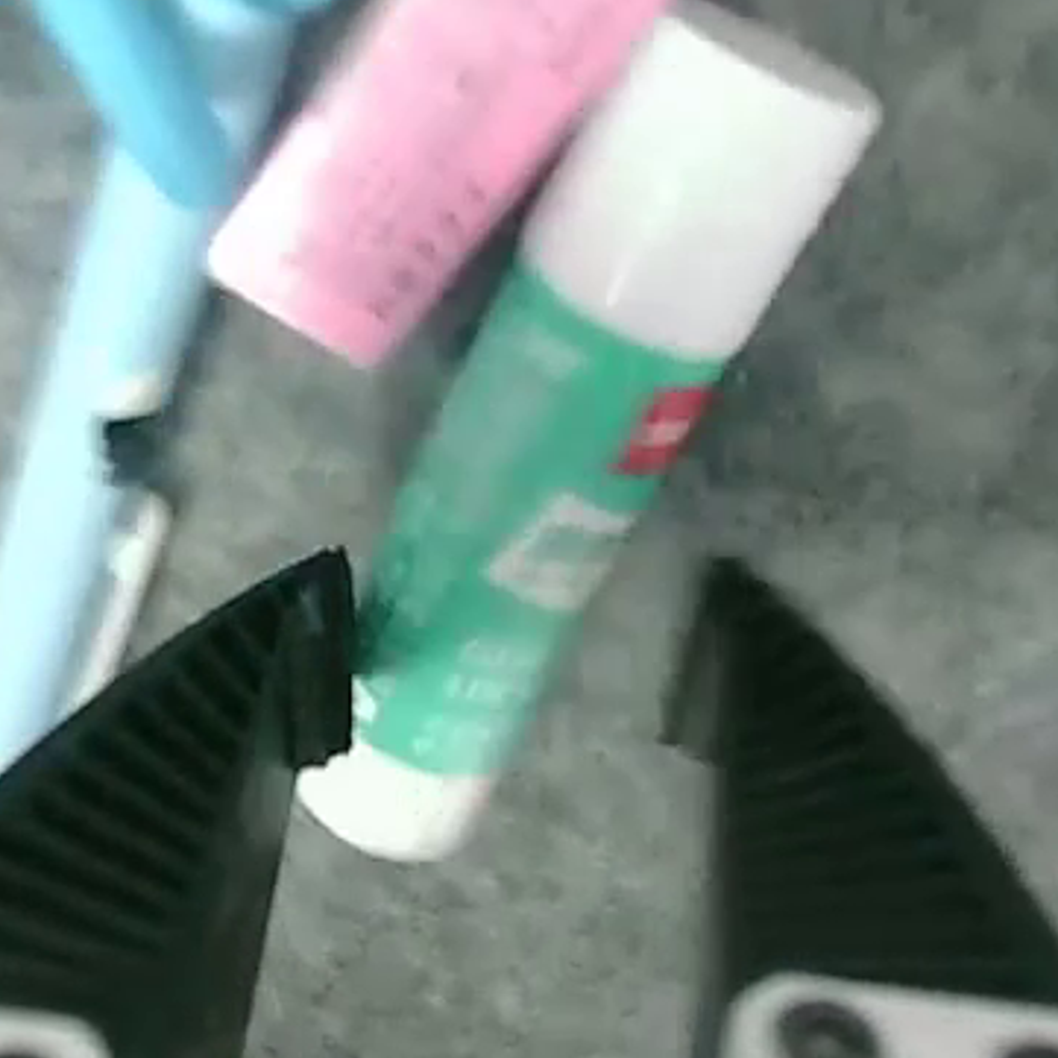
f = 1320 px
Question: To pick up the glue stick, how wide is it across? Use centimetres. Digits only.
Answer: 2.3

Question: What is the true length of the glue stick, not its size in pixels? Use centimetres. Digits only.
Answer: 9.6

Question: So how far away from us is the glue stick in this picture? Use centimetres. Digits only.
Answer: 11.6

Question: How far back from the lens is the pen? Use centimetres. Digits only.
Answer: 14.0

